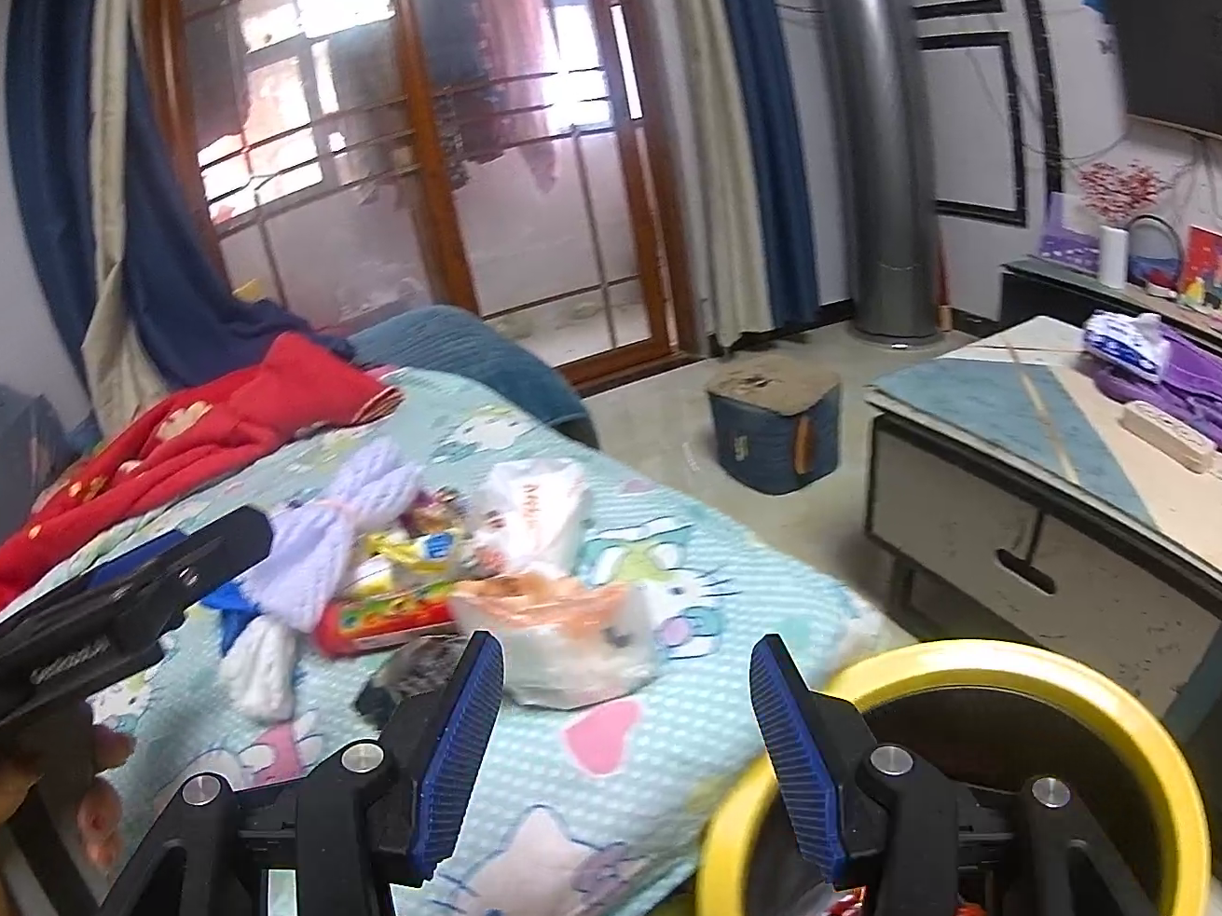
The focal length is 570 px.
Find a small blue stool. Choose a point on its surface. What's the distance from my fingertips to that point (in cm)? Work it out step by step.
Where the fingertips would meet: pixel (631, 664), depth ≈ 12.9 cm
Small blue stool: pixel (773, 408), depth ≈ 123.1 cm
Forward = object depth - fingertip depth = 123.1 - 12.9 = 110.2 cm
Right of the fingertips ≈ 32.4 cm
Down from the fingertips ≈ -25.4 cm
Straight-line distance = √(forward² + right² + down²) = √(110.2² + 32.4² + (-25.4)²) = 117.6 cm
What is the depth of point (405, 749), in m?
0.080
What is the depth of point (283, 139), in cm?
131.3
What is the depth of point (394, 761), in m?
0.074
